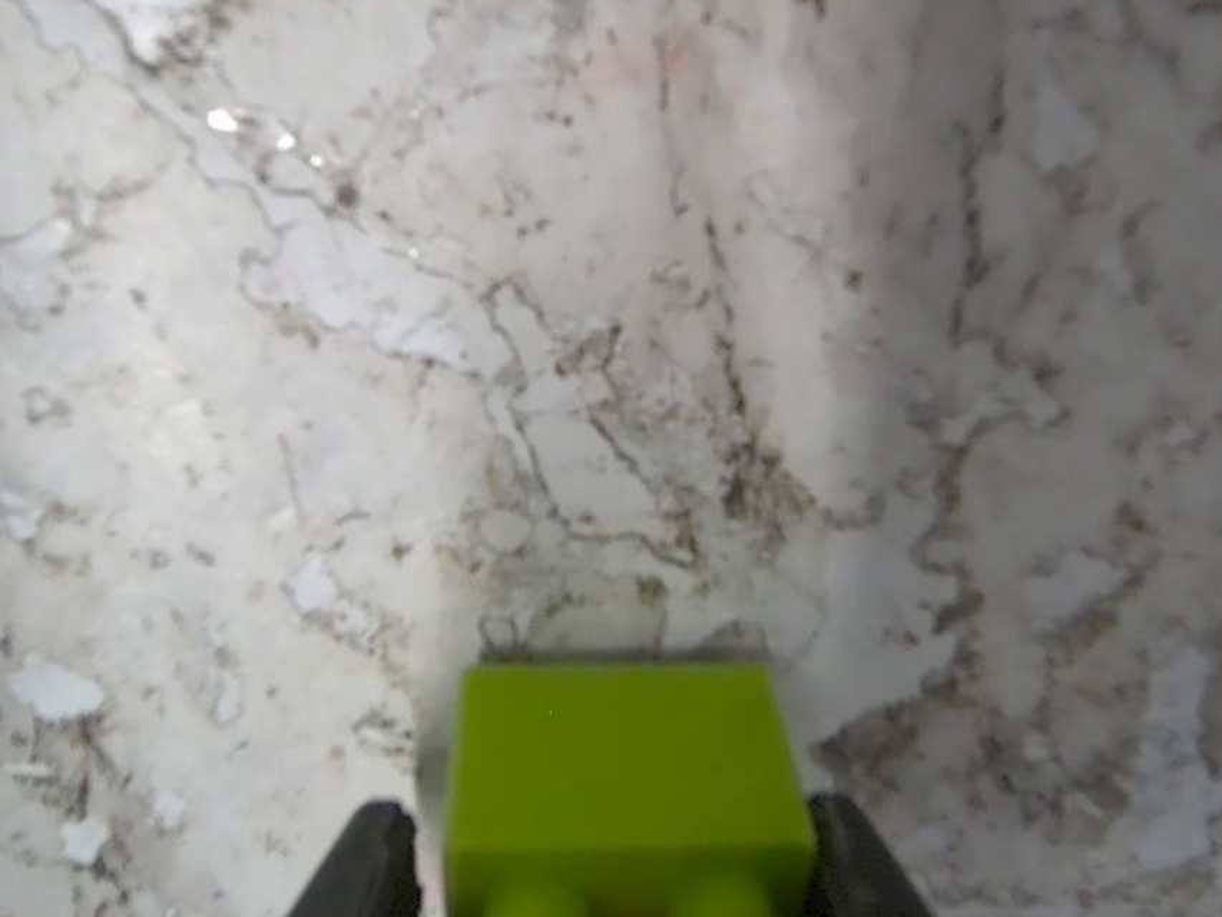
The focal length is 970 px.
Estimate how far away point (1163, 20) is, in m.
0.083
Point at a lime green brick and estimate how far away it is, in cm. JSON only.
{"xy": [625, 795], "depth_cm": 8.4}
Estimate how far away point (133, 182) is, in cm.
8.3
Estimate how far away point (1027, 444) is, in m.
0.095
